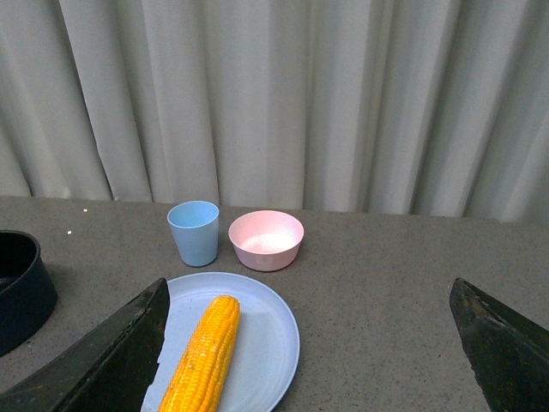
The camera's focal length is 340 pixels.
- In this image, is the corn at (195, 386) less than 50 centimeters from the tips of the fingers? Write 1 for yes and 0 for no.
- 1
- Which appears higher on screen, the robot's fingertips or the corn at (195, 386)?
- the robot's fingertips
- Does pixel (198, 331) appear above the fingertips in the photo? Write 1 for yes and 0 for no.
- 0
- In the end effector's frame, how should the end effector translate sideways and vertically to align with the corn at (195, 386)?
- left: 8.2 centimeters, down: 22.7 centimeters
